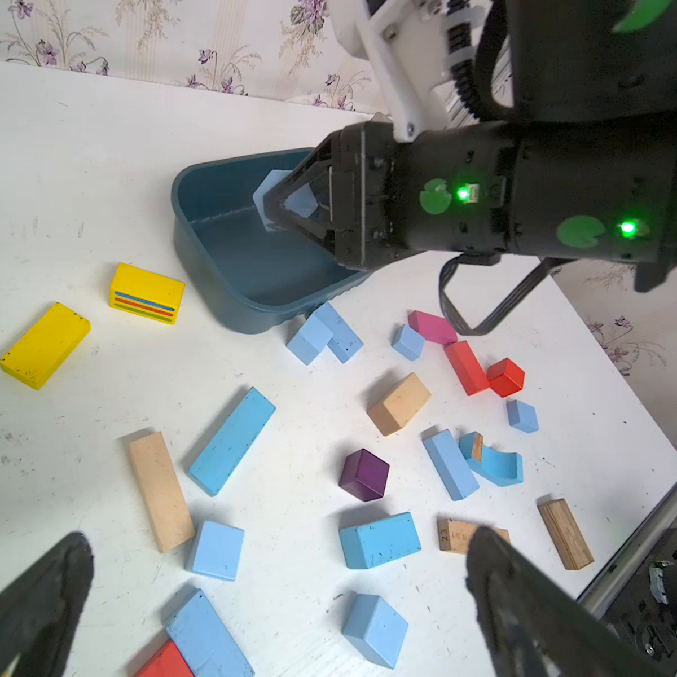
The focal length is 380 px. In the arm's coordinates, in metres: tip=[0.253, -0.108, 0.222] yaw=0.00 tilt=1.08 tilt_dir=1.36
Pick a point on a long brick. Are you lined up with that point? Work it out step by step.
Long brick: pixel (232, 440)
Where the gripper would land, going straight down: (173, 577)
Offset right in the picture ≈ 0.032 m
Offset up in the picture ≈ 0.089 m
Picture right, in the arm's axes = (cos(yaw), sin(yaw)) = (cos(0.00), sin(0.00)) = (1.000, 0.000)
Picture up, in the arm's axes = (-sin(yaw), cos(yaw)) = (0.000, 1.000)
Move = offset right · picture right + offset up · picture up = 0.032 · (1.000, 0.000) + 0.089 · (0.000, 1.000) = (0.032, 0.089) m
Target = tip + move = (0.253, -0.108) + (0.032, 0.089) = (0.285, -0.019) m
Length of the move = √(0.032² + 0.089²) = 0.095 m
Lined up (within 0.02 m)? 0.095 ≥ 0.02, so no
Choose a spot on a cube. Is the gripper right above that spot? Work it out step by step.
Cube: pixel (216, 552)
Where the gripper would land, going straight down: (173, 577)
Offset right in the picture ≈ 0.023 m
Offset up in the picture ≈ 0.013 m
Picture right, in the arm's axes = (cos(yaw), sin(yaw)) = (cos(0.00), sin(0.00)) = (1.000, 0.000)
Picture up, in the arm's axes = (-sin(yaw), cos(yaw)) = (0.000, 1.000)
Move = offset right · picture right + offset up · picture up = 0.023 · (1.000, 0.000) + 0.013 · (0.000, 1.000) = (0.023, 0.013) m
Target = tip + move = (0.253, -0.108) + (0.023, 0.013) = (0.276, -0.095) m
Length of the move = √(0.023² + 0.013²) = 0.026 m
Lined up (within 0.02 m)? 0.026 ≥ 0.02, so no
